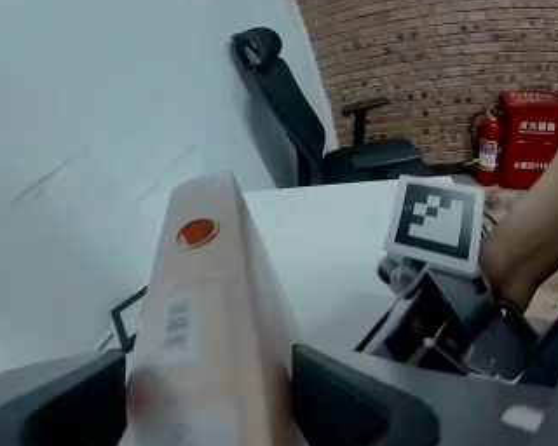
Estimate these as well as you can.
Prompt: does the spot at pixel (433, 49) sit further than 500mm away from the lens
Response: yes

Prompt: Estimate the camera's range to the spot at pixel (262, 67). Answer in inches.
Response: That's 36.5in.

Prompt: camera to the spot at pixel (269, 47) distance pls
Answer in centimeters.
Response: 92.7cm from the camera.

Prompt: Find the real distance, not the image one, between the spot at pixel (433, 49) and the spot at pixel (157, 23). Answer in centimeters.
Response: About 146.9cm.

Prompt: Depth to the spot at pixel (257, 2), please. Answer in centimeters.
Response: Around 114.6cm.

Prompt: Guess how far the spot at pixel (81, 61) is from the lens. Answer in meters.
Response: It's about 0.369m away.

